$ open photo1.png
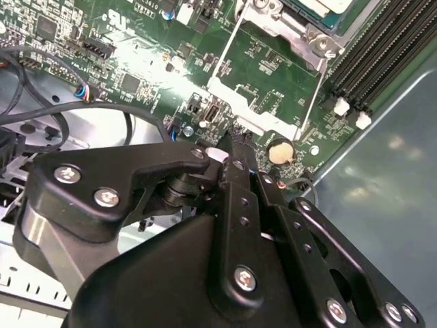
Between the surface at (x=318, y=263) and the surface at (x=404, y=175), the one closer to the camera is the surface at (x=318, y=263).
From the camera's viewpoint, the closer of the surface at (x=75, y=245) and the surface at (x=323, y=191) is the surface at (x=75, y=245).
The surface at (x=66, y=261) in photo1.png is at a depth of 2.5 in.
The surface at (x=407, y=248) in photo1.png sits 9.6 in from the camera.
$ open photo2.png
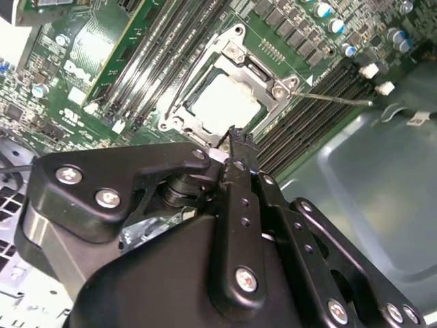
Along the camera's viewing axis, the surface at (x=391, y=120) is 7.8 in out.
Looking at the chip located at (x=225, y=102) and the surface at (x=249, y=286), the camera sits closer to the surface at (x=249, y=286).
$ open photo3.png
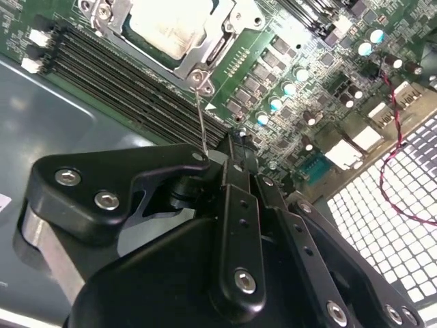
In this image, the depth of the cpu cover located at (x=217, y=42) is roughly 6.9 in.
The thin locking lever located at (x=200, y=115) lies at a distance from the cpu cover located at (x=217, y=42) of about 2.1 in.
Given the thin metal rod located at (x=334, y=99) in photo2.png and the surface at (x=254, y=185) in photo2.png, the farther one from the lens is the thin metal rod located at (x=334, y=99) in photo2.png.
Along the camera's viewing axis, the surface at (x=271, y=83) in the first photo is 7.3 in out.
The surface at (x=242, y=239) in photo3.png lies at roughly 3.0 in from the camera.
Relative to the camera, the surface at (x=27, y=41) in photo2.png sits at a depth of 7.3 in.
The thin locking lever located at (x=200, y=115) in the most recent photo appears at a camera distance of 8.0 in.
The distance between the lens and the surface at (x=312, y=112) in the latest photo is 8.1 in.
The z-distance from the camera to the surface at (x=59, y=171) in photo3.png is 2.8 in.
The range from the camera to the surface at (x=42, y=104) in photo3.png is 7.6 in.
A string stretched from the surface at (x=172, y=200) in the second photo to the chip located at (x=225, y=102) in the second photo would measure 4.7 in.
